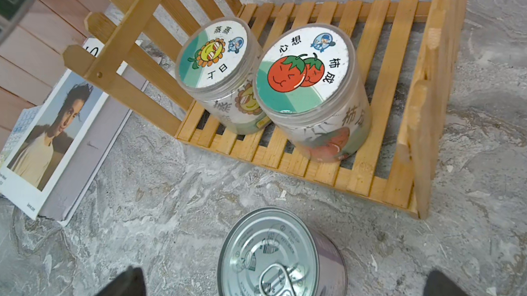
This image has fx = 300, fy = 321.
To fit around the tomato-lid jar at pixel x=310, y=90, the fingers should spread 76 mm.
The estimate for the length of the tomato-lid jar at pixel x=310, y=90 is 110 mm.
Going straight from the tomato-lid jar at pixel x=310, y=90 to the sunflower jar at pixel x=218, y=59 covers 102 mm.
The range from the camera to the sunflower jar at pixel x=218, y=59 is 274 mm.
